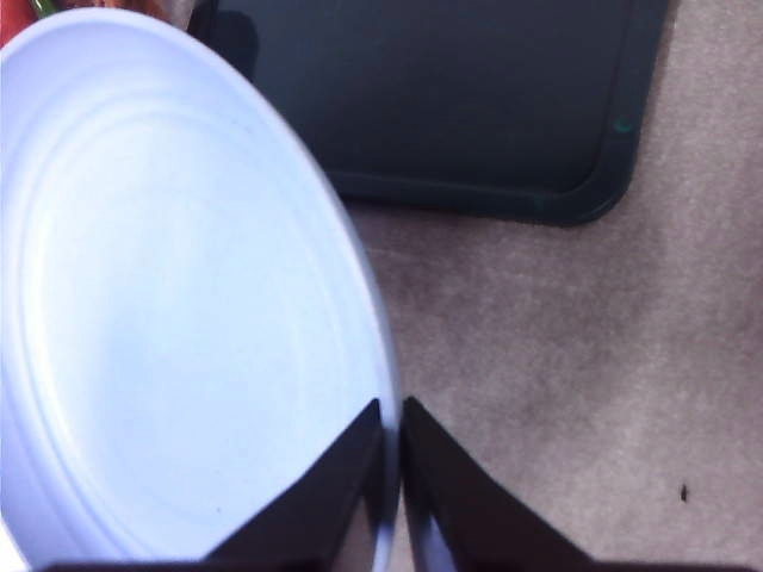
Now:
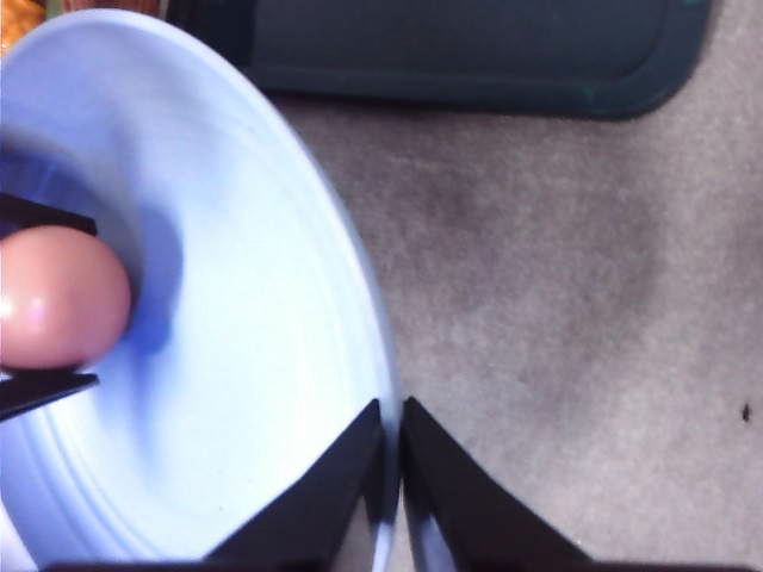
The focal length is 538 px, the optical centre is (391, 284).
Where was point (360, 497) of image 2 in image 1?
on the gripper
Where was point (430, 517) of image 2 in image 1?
on the gripper
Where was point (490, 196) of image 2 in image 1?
[456, 286]
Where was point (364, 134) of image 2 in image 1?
hidden
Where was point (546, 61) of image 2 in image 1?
[503, 173]
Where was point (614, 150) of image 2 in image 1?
[562, 252]
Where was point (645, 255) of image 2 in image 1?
[591, 345]
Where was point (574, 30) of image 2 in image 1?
[526, 148]
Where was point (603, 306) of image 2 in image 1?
[557, 391]
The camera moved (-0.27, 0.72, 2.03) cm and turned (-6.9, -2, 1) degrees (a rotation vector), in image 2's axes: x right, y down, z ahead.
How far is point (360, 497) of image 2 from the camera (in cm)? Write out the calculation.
Match in image 1: it moves with the camera, so can't triangulate
Estimated depth: about 8.1 cm
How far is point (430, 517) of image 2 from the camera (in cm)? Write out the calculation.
Match in image 1: it moves with the camera, so can't triangulate
Estimated depth: about 8.0 cm
